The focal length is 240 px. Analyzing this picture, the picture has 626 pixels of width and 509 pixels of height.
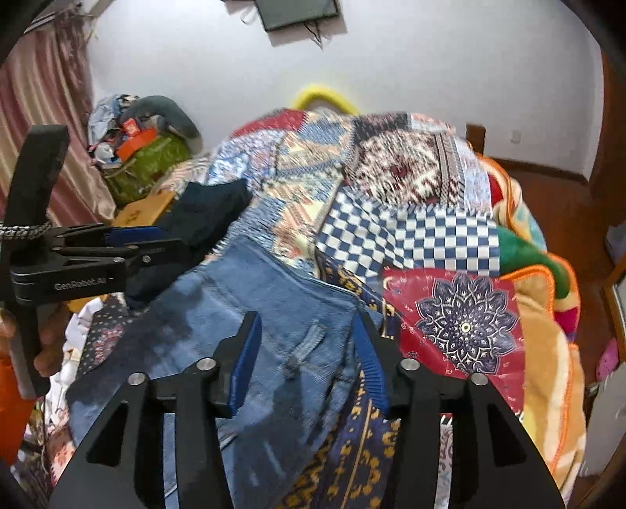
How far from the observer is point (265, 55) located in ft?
3.182

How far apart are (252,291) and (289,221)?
133 mm

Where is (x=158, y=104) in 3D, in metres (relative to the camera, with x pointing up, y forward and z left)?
(0.990, 1.087, 0.939)

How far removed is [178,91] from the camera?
1156 millimetres

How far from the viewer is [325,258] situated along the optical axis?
10.18 inches

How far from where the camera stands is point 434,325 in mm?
218

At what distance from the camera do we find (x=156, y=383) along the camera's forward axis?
65 millimetres

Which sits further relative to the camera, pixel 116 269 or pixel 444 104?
pixel 444 104

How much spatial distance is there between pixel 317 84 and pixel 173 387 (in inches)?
57.09

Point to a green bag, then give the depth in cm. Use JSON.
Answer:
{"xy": [150, 165], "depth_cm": 120.1}

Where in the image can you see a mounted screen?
[299,14]

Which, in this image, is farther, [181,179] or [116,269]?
[181,179]

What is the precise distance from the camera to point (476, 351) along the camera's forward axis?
0.189 meters

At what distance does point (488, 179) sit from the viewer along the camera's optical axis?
27.9 centimetres

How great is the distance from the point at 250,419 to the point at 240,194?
426 mm

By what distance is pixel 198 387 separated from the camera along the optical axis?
63 millimetres

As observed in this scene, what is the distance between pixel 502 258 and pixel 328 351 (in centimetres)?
23.5

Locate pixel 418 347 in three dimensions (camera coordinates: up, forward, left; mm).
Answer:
(-79, 192, -102)

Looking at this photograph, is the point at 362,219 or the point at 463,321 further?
the point at 362,219
